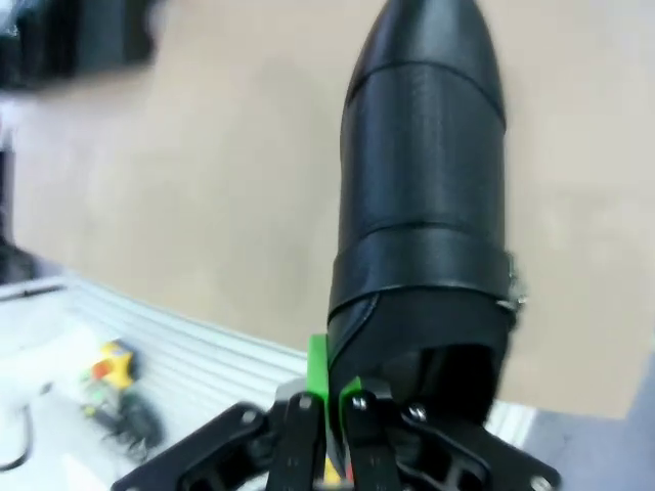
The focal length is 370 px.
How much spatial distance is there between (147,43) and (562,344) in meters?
0.632

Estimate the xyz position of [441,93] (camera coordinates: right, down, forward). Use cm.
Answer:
(4.4, -6.2, 13.2)

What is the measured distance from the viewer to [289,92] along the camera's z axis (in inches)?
14.98

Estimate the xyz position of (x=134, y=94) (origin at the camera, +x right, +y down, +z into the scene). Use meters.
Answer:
(-0.288, -0.231, 0.465)

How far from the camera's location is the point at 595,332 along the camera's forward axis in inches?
11.68

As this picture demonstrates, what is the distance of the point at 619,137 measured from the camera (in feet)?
0.877

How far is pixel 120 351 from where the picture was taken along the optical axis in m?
0.693

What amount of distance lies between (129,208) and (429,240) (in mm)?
497

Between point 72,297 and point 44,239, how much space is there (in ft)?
0.867

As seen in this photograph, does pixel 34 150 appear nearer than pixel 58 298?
Yes

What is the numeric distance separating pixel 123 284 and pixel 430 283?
1.751ft

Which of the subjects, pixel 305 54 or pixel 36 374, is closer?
pixel 305 54

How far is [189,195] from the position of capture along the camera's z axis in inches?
17.43

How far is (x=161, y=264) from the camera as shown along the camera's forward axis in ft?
1.558

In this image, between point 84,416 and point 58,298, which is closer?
point 84,416

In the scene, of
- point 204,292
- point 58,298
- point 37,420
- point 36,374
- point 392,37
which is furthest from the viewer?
point 58,298

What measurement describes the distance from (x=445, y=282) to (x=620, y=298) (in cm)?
30.8

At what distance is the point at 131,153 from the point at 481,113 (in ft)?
1.621

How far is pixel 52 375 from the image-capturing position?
62.6cm

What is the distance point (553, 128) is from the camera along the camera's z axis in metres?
0.292

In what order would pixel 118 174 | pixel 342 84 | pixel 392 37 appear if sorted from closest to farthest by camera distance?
pixel 392 37, pixel 342 84, pixel 118 174

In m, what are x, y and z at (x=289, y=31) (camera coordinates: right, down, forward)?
(-0.045, -0.250, 0.372)

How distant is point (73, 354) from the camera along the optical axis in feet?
2.247
